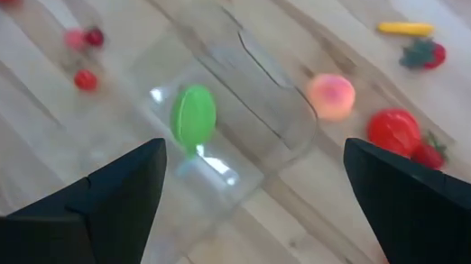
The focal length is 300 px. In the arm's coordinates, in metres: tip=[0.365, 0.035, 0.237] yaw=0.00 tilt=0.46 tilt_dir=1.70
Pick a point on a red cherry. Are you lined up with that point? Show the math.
Red cherry: at (86, 78)
Going straight down, the gripper lands at: (257, 135)
Error right in the image: about -0.202 m
Error up in the image: about 0.066 m
Image right, in the arm's axes = (cos(yaw), sin(yaw)) = (cos(0.00), sin(0.00)) = (1.000, 0.000)
Image up, in the arm's axes = (-sin(yaw), cos(yaw)) = (0.000, 1.000)
Move = error right * image right + error up * image up = -0.202 * (1.000, 0.000) + 0.066 * (0.000, 1.000) = (-0.202, 0.066) m
Target = tip + move = (0.365, 0.035) + (-0.202, 0.066) = (0.163, 0.101) m
Length of the move = sqrt((-0.202)^2 + 0.066^2) = 0.213 m
Lined up (within 0.02 m)? 0.213 >= 0.02, so no
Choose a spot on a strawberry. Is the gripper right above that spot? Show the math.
Strawberry: at (424, 53)
Going straight down, the gripper lands at: (257, 135)
Error right in the image: about 0.193 m
Error up in the image: about 0.095 m
Image right, in the arm's axes = (cos(yaw), sin(yaw)) = (cos(0.00), sin(0.00)) = (1.000, 0.000)
Image up, in the arm's axes = (-sin(yaw), cos(yaw)) = (0.000, 1.000)
Move = error right * image right + error up * image up = 0.193 * (1.000, 0.000) + 0.095 * (0.000, 1.000) = (0.193, 0.095) m
Target = tip + move = (0.365, 0.035) + (0.193, 0.095) = (0.558, 0.130) m
Length of the move = sqrt(0.193^2 + 0.095^2) = 0.215 m
Lined up (within 0.02 m)? 0.215 >= 0.02, so no
